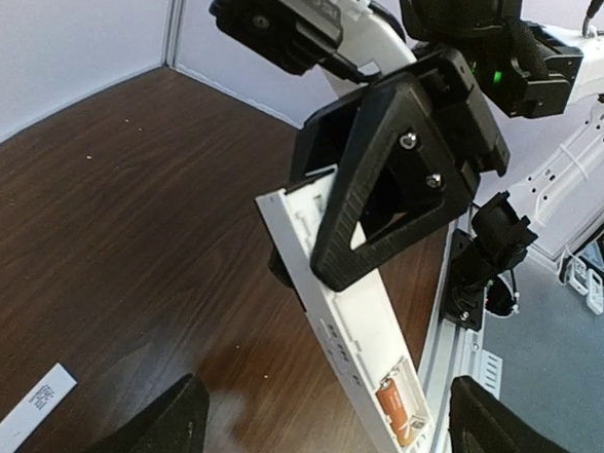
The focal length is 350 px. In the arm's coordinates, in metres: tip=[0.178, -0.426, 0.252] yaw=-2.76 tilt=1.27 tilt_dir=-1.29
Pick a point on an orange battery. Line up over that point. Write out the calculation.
Orange battery: at (392, 410)
Going straight down, the gripper lands: below the image
Error right in the image ≈ 0.044 m
Error up in the image ≈ 0.010 m
Image right, in the arm's axes = (cos(yaw), sin(yaw)) = (cos(-2.76), sin(-2.76)) = (-0.928, -0.372)
Image up, in the arm's axes = (-sin(yaw), cos(yaw)) = (0.372, -0.928)
Move = error right × image right + error up × image up = 0.044 × (-0.928, -0.372) + 0.010 × (0.372, -0.928) = (-0.037, -0.026) m
Goal = tip + move = (0.178, -0.426) + (-0.037, -0.026) = (0.141, -0.452) m
Length of the move = √((-0.037)² + (-0.026)²) = 0.045 m
Already lined up (within 0.02 m)? 0.045 ≥ 0.02, so no
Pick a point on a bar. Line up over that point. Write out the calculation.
Bar: at (348, 315)
Going straight down, the gripper lands: below the image
Error right in the image ≈ 0.010 m
Error up in the image ≈ 0.036 m
Image right, in the arm's axes = (cos(yaw), sin(yaw)) = (cos(-2.76), sin(-2.76)) = (-0.928, -0.372)
Image up, in the arm's axes = (-sin(yaw), cos(yaw)) = (0.372, -0.928)
Move = error right × image right + error up × image up = 0.010 × (-0.928, -0.372) + 0.036 × (0.372, -0.928) = (0.004, -0.037) m
Goal = tip + move = (0.178, -0.426) + (0.004, -0.037) = (0.182, -0.463) m
Length of the move = √(0.004² + (-0.037)²) = 0.037 m
Already lined up (within 0.02 m)? 0.037 ≥ 0.02, so no
